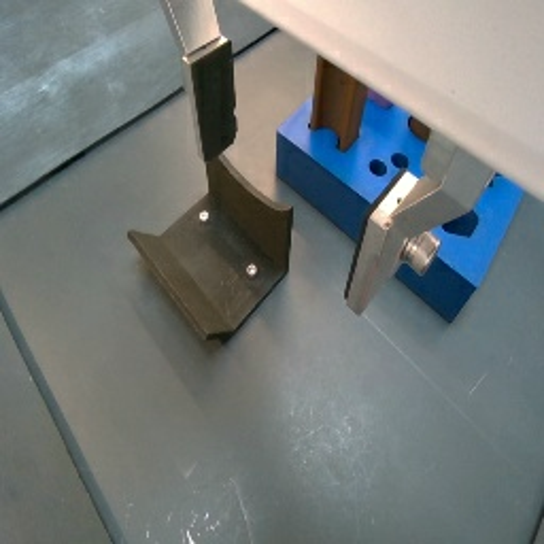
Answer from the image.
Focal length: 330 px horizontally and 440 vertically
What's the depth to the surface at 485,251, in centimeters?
~29.7cm

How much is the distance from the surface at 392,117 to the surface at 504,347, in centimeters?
~21.4cm

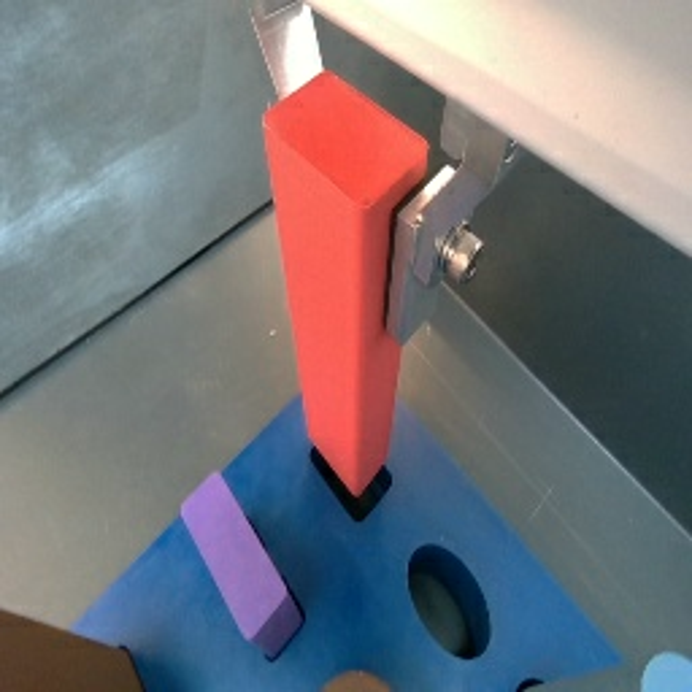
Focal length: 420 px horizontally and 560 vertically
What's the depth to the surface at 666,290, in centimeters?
~23.2cm

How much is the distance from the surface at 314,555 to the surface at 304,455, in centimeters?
~4.3cm

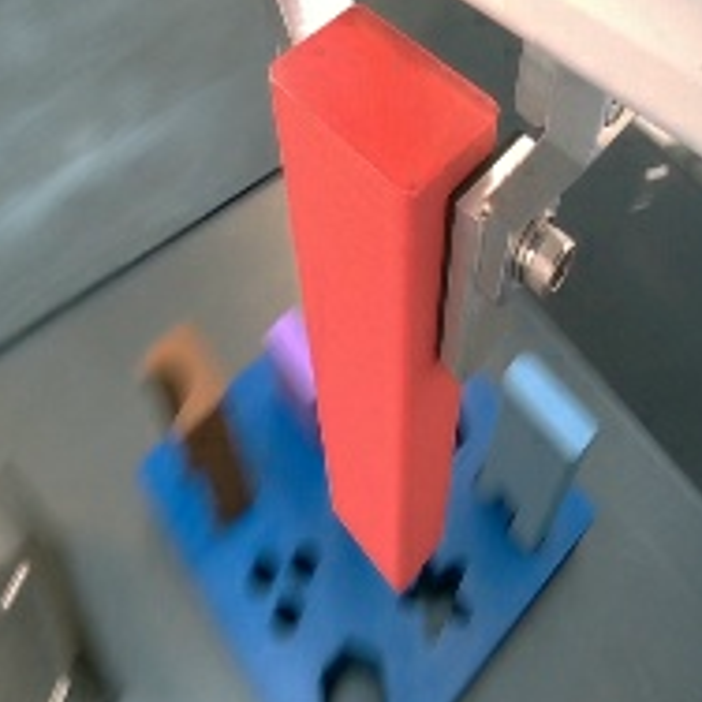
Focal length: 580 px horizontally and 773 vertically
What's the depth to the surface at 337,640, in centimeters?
~35.7cm

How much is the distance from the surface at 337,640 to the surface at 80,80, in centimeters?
~43.5cm

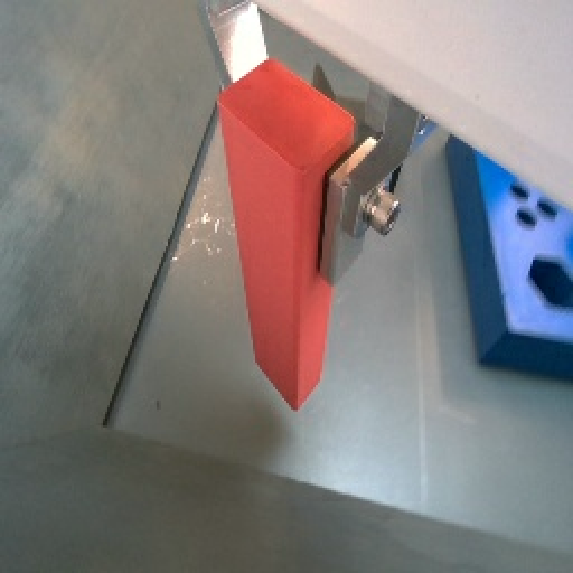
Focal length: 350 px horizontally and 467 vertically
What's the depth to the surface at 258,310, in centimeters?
~18.4cm

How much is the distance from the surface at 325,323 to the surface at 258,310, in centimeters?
~3.6cm

